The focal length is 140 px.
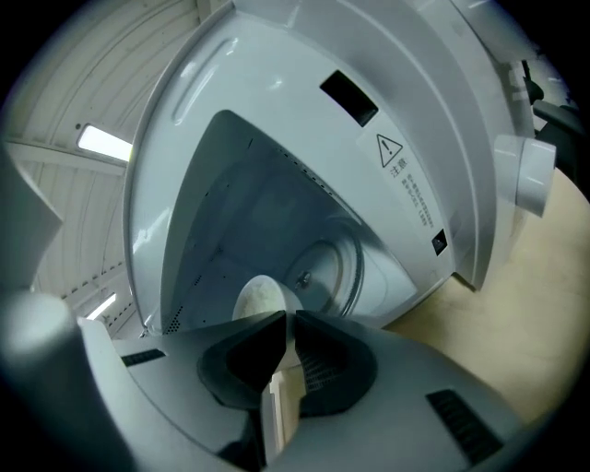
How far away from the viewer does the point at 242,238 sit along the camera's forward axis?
1.132 feet

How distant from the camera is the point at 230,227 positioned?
326 millimetres

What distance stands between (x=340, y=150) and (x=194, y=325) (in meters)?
0.30

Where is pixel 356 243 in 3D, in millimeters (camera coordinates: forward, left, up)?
(192, -92, -4)

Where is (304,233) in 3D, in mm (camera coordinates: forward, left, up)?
(327, -28, 17)

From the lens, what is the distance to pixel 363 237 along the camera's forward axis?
18.5 cm

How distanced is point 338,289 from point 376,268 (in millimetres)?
58

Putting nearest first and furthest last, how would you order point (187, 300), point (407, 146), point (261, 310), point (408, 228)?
1. point (407, 146)
2. point (408, 228)
3. point (261, 310)
4. point (187, 300)

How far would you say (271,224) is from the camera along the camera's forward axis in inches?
12.92

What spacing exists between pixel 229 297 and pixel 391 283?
31.8cm

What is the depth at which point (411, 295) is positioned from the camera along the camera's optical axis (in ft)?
0.32

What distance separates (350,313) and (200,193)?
0.593ft

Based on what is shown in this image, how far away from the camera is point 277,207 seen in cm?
31.0

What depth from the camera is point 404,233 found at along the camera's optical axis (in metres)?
0.06

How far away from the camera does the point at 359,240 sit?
189 mm

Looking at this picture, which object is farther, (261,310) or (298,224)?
(298,224)

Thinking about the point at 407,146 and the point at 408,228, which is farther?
the point at 408,228
